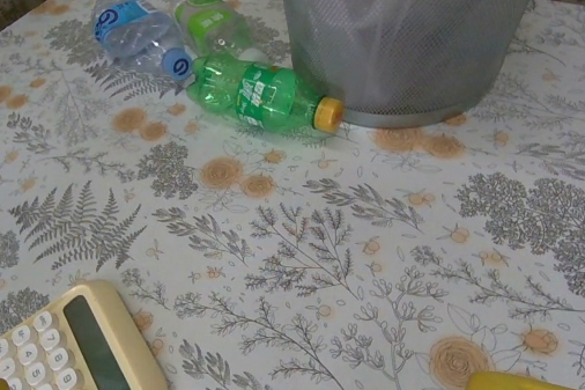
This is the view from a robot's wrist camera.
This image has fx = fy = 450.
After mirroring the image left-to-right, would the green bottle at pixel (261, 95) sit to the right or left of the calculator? Left
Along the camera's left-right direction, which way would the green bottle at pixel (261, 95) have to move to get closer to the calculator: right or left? Left
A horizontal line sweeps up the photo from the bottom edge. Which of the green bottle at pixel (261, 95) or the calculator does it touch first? The calculator
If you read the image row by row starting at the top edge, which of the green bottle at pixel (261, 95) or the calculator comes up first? The green bottle
